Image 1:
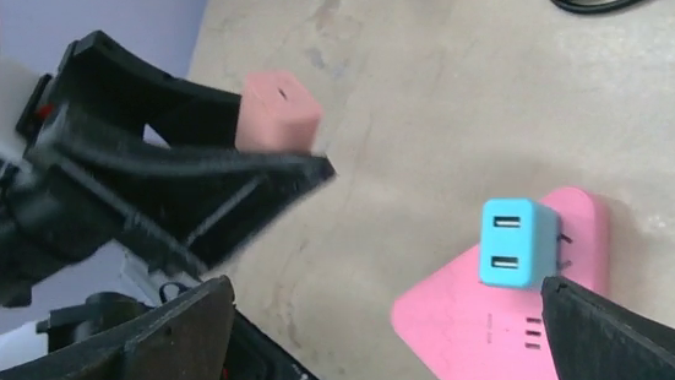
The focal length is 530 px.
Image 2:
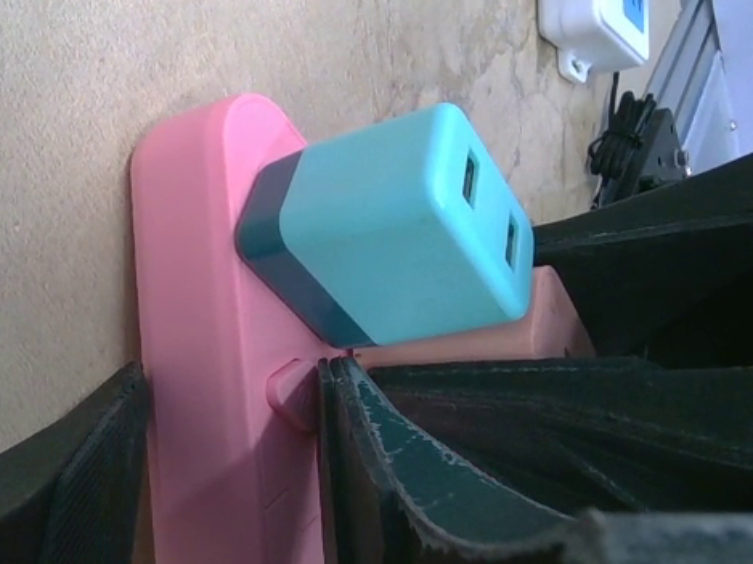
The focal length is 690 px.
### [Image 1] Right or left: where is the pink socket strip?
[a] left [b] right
b

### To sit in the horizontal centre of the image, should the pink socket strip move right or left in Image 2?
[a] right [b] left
a

